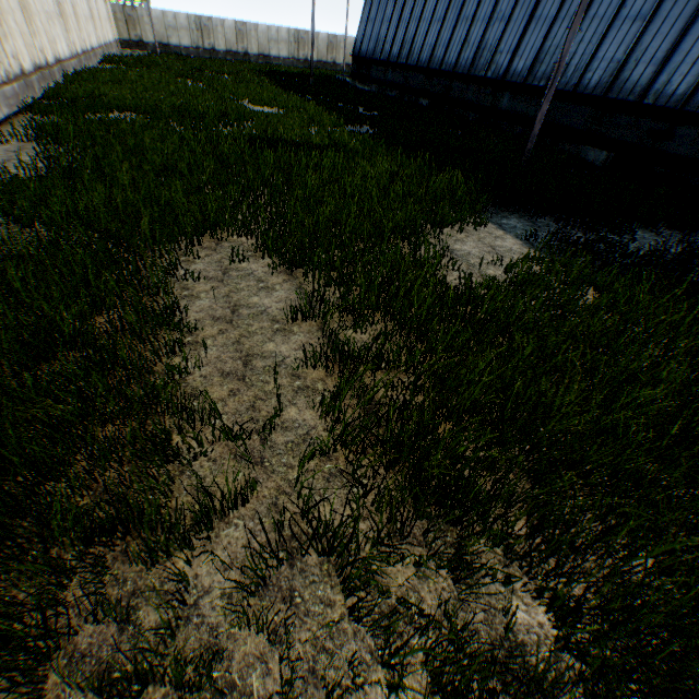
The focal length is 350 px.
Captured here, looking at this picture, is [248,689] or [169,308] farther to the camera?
[169,308]

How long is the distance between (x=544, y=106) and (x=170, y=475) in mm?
13261

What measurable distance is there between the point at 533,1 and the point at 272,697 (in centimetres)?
2409

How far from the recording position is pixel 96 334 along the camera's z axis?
375cm

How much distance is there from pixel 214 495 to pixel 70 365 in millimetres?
1760

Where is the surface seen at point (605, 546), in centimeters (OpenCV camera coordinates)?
(181, 139, 247)

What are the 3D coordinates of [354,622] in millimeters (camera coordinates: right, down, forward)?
(30, 1680, 2154)

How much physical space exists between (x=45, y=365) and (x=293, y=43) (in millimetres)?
53886

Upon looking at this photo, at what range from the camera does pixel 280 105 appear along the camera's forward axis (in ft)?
55.1

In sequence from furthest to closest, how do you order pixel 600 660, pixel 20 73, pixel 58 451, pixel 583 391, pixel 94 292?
pixel 20 73 > pixel 94 292 > pixel 583 391 > pixel 58 451 > pixel 600 660

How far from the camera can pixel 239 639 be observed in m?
2.05

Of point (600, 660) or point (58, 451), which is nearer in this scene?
point (600, 660)

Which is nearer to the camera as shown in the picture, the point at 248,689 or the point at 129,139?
the point at 248,689

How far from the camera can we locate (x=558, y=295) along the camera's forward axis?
5.14 meters

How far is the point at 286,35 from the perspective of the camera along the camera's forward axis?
4156 centimetres

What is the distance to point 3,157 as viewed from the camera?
317 inches

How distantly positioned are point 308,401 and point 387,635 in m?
1.93

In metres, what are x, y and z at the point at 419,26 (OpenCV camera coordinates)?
(4.61, -21.12, 22.88)

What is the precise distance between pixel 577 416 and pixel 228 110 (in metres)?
16.1

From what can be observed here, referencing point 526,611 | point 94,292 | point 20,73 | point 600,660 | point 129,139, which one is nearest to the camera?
point 600,660

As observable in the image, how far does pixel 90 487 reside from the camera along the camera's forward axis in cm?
257

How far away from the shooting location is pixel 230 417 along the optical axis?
3221mm

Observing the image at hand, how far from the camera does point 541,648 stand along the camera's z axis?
2.15 m
